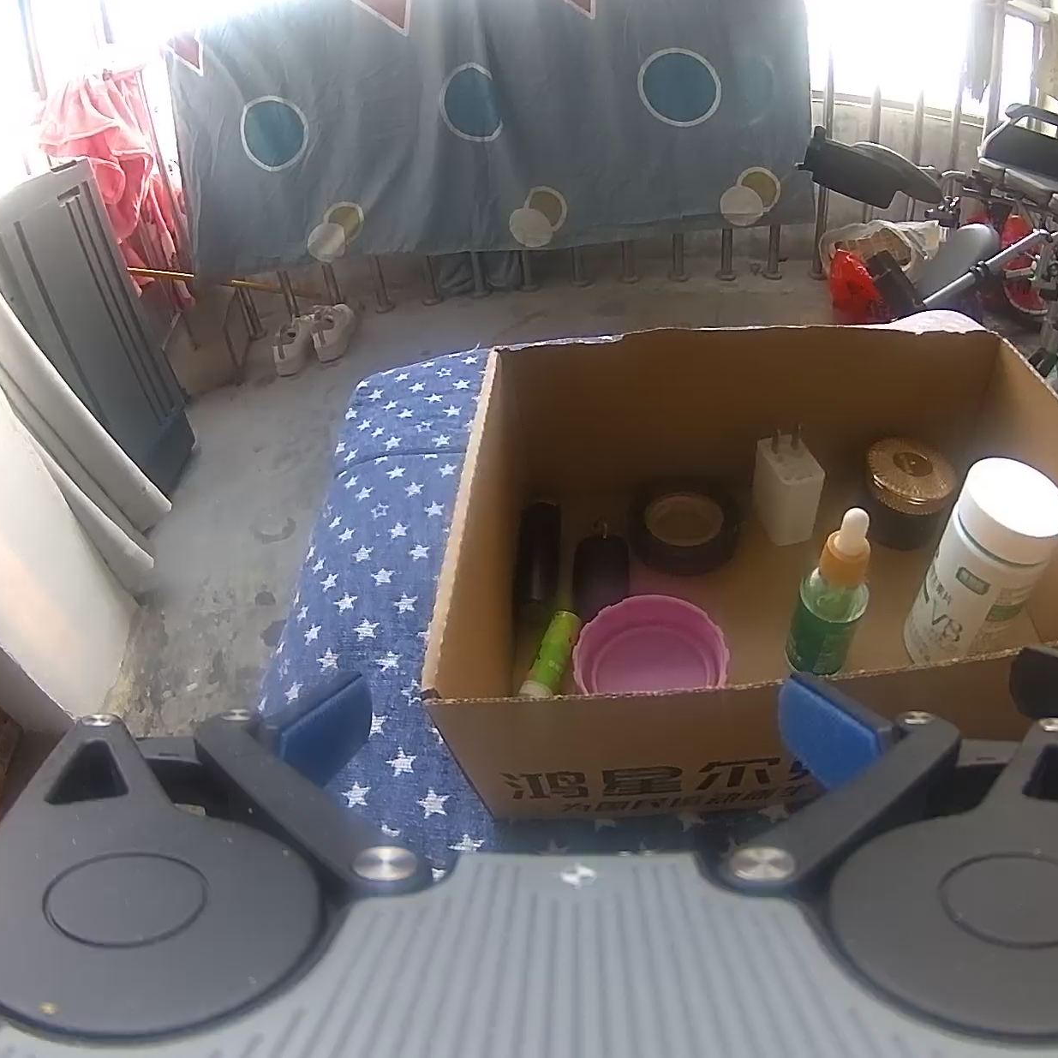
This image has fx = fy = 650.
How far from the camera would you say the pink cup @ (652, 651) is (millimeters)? 339 mm.
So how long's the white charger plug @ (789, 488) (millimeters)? My estimate is 69 mm.
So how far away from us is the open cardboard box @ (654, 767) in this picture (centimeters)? Around 23.2 cm.
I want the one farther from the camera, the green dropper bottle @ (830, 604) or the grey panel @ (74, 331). I'd go with the grey panel.
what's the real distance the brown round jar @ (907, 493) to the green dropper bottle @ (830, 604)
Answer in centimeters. Straight line: 12.0 cm.
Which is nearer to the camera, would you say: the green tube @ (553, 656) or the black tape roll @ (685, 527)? The green tube, by the look of it.
